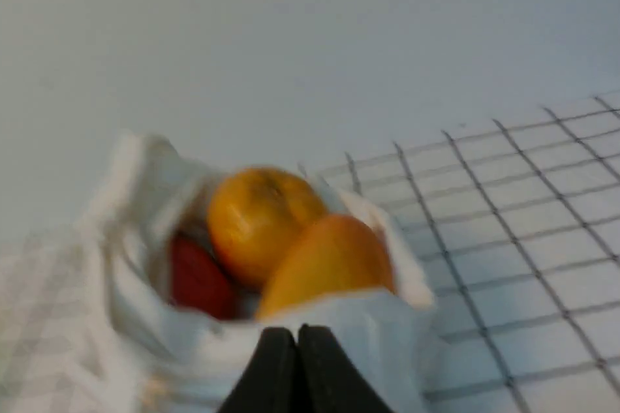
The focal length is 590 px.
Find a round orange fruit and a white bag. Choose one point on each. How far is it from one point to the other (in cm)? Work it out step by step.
Round orange fruit: at (260, 220), depth ≈ 36.5 cm
White bag: at (368, 318), depth ≈ 28.6 cm
Offset in the image plane ≈ 7.0 cm
Depth offset = 36.5 − 28.6 = 7.9 cm
Distance = √(offset in the image plane² + depth offset²) = √(7.0² + 7.9²) = 10.6 cm
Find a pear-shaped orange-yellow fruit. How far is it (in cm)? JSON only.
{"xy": [331, 265], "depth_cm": 31.7}
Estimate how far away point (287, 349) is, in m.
0.11
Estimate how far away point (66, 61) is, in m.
0.51
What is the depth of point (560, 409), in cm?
29.8
